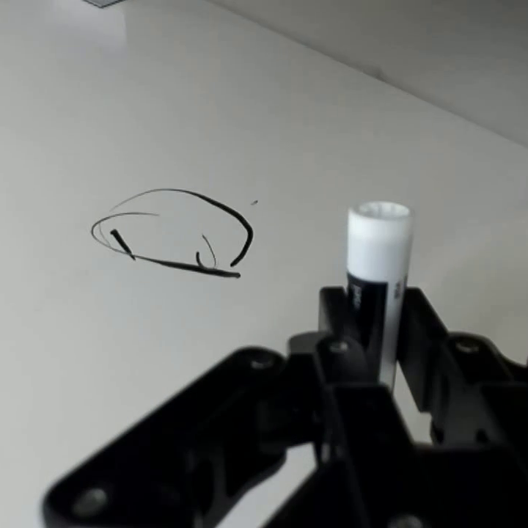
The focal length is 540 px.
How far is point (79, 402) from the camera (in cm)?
25.4
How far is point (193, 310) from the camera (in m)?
0.302
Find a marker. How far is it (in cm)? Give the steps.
Position in the image: (380, 218)
Endpoints: (369, 351), (382, 202)
Apparent size = √((382 − 369)² + (351 − 202)²) = 150 px
True size ≈ 4.3 cm
Distance from the camera = focal length × true size ÷ apparent size = 540 × 4.3 ÷ 150 = 15.5 cm
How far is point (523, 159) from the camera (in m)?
0.482
